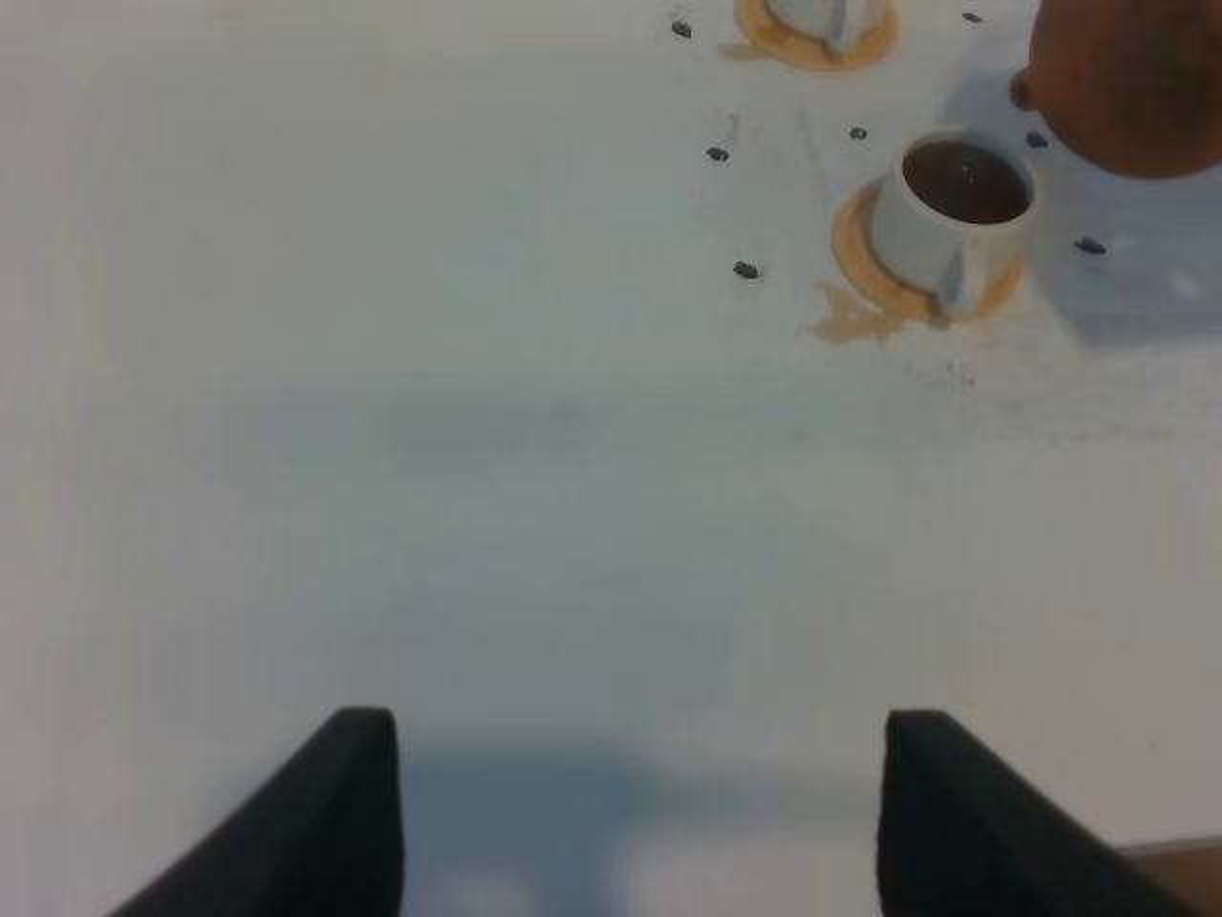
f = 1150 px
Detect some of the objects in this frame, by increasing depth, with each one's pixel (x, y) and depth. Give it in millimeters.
white coffee cup: [925, 249], 422 mm
round brown coaster: [854, 253], 451 mm
round brown coaster: [821, 58], 513 mm

